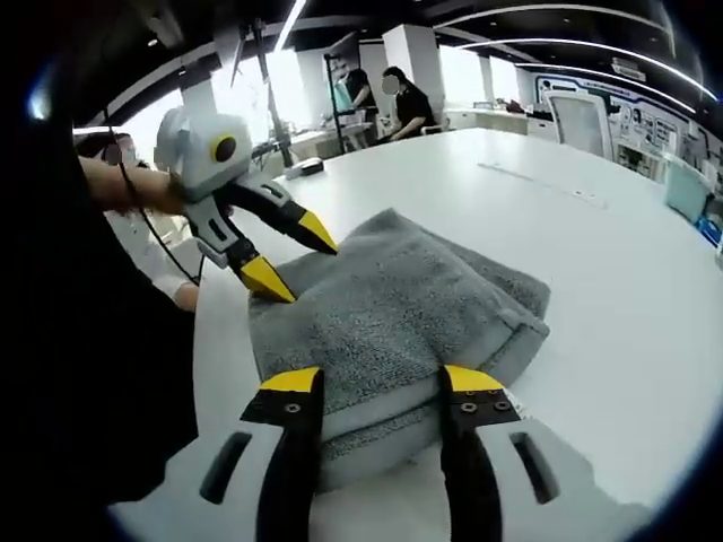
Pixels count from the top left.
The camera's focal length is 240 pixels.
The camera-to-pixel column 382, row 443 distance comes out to 0.084 m.
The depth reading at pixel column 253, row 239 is 0.339 m.
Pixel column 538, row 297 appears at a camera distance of 0.126 m.
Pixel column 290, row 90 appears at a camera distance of 3.292 m.
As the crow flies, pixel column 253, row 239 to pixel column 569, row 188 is 0.564 m.
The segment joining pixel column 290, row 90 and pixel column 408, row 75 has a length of 2.110 m.
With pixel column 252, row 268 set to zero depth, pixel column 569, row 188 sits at 0.151 m.
